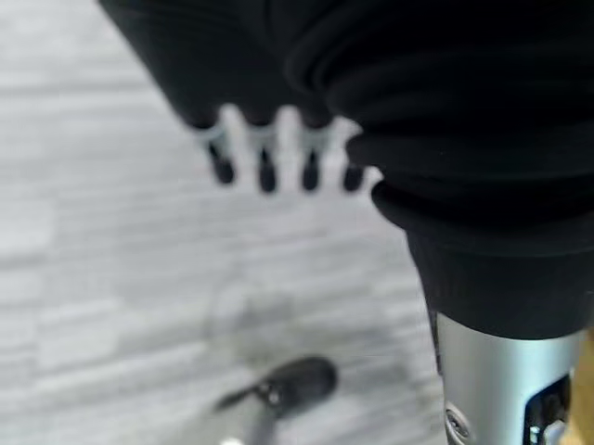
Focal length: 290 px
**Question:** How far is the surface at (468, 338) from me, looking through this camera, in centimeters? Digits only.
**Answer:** 10.7

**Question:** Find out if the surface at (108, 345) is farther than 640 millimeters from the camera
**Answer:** Nope.

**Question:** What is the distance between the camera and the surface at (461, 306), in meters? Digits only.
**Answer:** 0.101

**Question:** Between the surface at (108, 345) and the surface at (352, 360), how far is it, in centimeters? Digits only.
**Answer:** 38.7

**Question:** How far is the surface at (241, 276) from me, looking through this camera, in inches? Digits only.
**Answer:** 20.1

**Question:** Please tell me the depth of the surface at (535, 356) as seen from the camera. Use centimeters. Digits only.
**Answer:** 10.0

